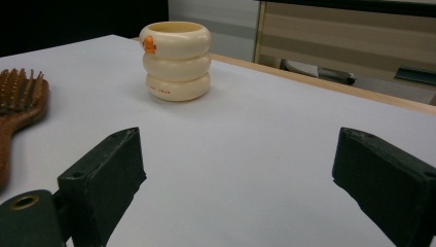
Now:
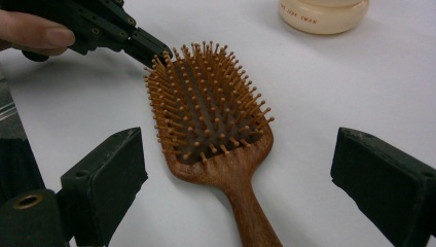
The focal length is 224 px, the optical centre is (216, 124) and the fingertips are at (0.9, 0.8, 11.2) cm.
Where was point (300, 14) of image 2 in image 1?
[158, 88]
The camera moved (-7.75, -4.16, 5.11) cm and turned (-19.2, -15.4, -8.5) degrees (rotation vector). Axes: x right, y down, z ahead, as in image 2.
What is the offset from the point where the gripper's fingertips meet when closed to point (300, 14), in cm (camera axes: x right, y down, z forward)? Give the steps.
Match in image 1: (158, 88)
Lens distortion: small
With the camera's turn undone = (158, 88) rotated by (19.2, 15.4, 8.5) degrees = (229, 1)
Shift in x = 229 - 300 = -71 px
Pixels from centre = 229 - 216 = 13 px
Depth = (focal length * move right - pixels from centre * move ahead) / shift = (224 * (-7.75) - 13 * 5.11) / (-71) = (-1736 - 66.43) / (-71) = -1802.43 / (-71) = 25.4 cm
Right of the camera = (x - centre x) * depth / focal length = (300 - 216) * 25.4 / 224 = 9.5 cm
Down from the camera = (y - centre y) * depth / focal length = (14 - 124) * 25.4 / 224 = -12.5 cm
From the fingertips = (right, down, depth) - fingertips = (9.5, -12.5, 25.4) - (0.9, 0.8, 11.2) = (8.6, -13.3, 14.2) cm
Between the fingers? no
